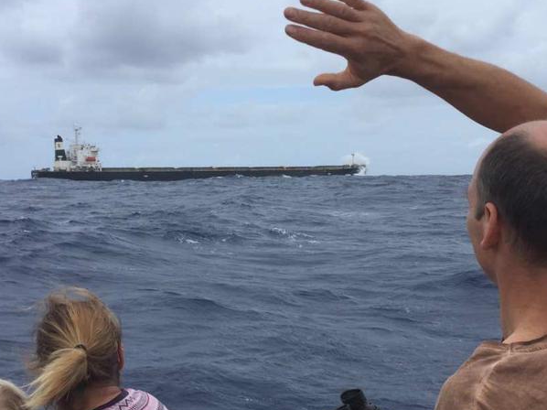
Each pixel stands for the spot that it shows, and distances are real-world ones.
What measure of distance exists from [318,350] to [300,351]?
233 mm

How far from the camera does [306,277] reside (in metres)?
14.8

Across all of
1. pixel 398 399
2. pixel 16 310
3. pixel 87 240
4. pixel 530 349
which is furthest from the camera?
pixel 87 240

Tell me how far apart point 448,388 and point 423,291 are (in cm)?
1243

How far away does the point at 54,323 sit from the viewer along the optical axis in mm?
2385

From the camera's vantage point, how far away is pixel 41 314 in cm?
243

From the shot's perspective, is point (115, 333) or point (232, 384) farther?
point (232, 384)

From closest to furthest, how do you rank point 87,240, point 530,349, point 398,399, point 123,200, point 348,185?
point 530,349 < point 398,399 < point 87,240 < point 123,200 < point 348,185

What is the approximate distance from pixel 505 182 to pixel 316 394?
679 centimetres

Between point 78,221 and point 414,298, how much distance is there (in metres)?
14.5

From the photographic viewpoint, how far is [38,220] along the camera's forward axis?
24493mm

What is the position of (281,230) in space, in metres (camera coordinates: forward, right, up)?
(22.98, 0.22, -0.72)

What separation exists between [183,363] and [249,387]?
1.08m

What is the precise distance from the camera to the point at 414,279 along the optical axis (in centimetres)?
1454

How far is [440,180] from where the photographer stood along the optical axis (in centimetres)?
5760

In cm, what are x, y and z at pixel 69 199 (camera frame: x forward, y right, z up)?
(3873, -966, 22)

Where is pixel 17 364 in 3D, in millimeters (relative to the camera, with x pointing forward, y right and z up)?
(8643, -2731, -1707)

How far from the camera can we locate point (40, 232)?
20510 millimetres

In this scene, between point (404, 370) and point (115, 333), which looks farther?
point (404, 370)

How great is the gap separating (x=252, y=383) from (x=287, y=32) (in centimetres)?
676

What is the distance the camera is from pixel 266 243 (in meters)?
20.0

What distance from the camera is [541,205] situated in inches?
52.7

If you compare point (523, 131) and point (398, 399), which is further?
point (398, 399)
